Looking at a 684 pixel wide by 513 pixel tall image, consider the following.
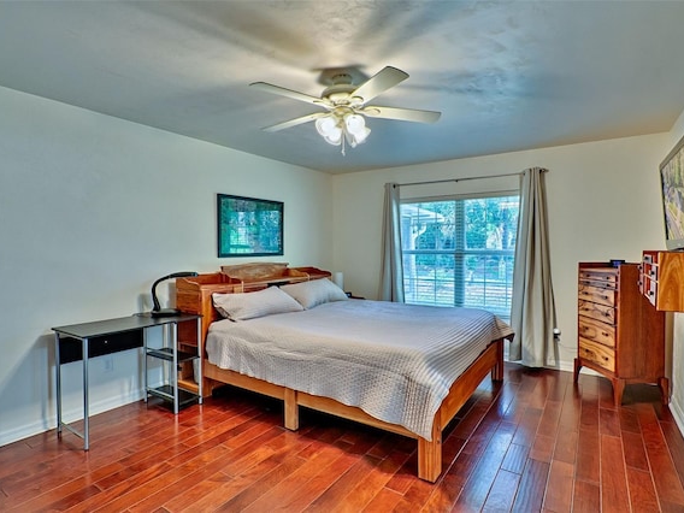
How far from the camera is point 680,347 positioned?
9.64 ft

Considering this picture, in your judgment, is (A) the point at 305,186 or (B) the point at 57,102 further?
(A) the point at 305,186

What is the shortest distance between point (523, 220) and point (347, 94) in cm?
279

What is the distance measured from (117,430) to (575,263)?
451 centimetres

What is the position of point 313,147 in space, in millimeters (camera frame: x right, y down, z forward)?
(-305, -1185, 4212)

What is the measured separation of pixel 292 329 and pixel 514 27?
96.1 inches

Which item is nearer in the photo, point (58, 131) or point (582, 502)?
point (582, 502)

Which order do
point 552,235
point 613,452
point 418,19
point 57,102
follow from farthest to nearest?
point 552,235 → point 57,102 → point 613,452 → point 418,19

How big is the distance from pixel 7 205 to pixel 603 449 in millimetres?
4363

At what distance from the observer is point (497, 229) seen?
15.0ft

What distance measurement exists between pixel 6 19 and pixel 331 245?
4.38 metres

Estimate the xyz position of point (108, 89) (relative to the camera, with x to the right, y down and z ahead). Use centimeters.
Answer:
(-160, -114, 269)

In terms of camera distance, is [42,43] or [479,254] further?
[479,254]

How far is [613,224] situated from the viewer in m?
3.89

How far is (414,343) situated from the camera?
8.38 ft

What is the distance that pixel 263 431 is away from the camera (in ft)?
9.44

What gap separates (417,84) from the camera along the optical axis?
2.56 m

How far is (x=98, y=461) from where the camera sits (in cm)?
248

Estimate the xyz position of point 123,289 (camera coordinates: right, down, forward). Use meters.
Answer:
(-1.88, 0.29, 3.38)

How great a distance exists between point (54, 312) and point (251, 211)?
6.95 ft

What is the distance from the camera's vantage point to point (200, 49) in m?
2.12

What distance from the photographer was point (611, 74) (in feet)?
7.80

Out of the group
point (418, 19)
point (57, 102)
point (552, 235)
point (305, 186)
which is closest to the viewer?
point (418, 19)
